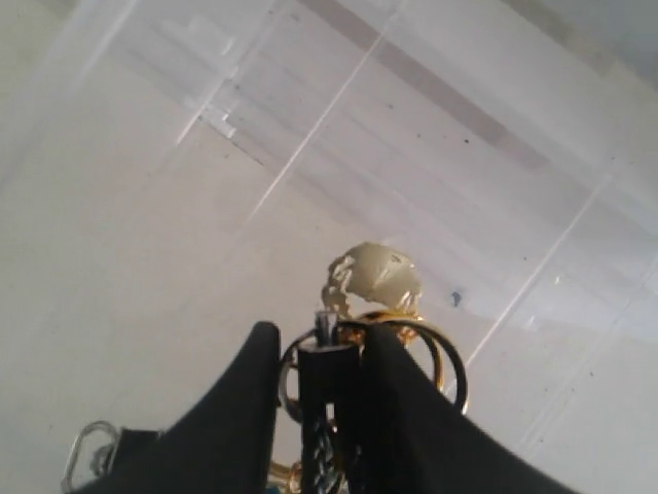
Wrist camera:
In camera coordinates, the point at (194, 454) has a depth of 7 centimetres.
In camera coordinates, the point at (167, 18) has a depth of 28 centimetres.
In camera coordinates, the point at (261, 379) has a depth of 9 centimetres.
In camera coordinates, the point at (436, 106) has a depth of 29 centimetres.
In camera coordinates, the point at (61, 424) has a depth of 26 centimetres.
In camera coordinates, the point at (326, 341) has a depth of 11 centimetres.
